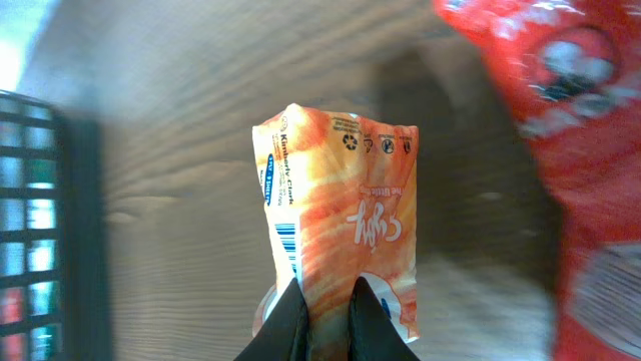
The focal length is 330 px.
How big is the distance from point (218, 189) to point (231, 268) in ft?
0.175

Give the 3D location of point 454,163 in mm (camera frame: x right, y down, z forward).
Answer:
(52, -7, 130)

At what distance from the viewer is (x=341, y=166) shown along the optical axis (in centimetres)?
8.2

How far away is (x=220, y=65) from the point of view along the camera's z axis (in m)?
0.223

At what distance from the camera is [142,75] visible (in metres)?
0.292

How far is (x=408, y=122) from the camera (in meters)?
0.142

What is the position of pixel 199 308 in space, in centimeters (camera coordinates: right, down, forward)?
(-8.8, 9.1, 23.3)

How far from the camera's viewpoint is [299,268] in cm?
8.0

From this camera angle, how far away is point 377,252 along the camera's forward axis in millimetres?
98

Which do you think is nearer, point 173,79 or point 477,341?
point 477,341

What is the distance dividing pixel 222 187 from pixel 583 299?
0.632 ft

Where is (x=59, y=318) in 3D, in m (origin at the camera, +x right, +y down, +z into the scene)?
(-0.234, 0.122, 0.287)

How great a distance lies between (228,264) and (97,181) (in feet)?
0.719

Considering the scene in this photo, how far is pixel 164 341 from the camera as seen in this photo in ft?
0.858

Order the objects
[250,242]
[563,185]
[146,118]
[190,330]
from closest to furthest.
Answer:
[563,185]
[250,242]
[190,330]
[146,118]

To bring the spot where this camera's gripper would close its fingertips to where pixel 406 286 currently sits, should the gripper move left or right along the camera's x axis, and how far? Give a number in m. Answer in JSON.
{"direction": "right", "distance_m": 0.028}

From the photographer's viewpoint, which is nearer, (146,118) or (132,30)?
(146,118)

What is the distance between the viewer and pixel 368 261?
95 mm

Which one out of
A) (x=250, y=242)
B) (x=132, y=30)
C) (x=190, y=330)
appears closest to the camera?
(x=250, y=242)

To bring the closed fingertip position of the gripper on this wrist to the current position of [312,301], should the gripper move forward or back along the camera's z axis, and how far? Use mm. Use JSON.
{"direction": "back", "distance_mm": 17}

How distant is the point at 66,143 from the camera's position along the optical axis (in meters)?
0.316

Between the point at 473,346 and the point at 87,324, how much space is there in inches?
13.41

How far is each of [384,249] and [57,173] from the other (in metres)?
0.337

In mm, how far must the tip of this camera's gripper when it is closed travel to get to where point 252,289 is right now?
117

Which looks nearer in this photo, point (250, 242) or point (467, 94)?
point (467, 94)

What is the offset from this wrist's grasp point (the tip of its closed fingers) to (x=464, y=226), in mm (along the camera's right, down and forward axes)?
(56, -16, 32)

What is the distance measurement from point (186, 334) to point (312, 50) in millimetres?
220
